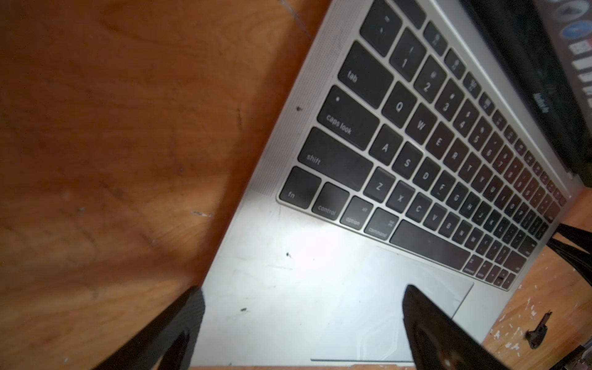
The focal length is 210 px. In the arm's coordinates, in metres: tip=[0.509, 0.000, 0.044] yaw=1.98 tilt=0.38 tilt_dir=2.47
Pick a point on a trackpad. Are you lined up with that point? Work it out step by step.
Trackpad: pixel (368, 303)
Spot straight below the gripper: (288, 268)
Offset right in the picture ≈ 0.057 m
Offset up in the picture ≈ -0.043 m
Picture right, in the arm's axes = (cos(yaw), sin(yaw)) = (cos(1.98), sin(1.98)) = (-0.398, 0.917)
Picture up, in the arm's axes = (-sin(yaw), cos(yaw)) = (-0.917, -0.398)
Move = offset right · picture right + offset up · picture up = 0.057 · (-0.398, 0.917) + (-0.043) · (-0.917, -0.398) = (0.017, 0.069) m
Target = tip + move = (0.509, 0.000) + (0.017, 0.069) = (0.526, 0.069) m
Distance to move = √(0.017² + 0.069²) = 0.071 m
Lined up (within 0.02 m)? 0.071 ≥ 0.02, so no
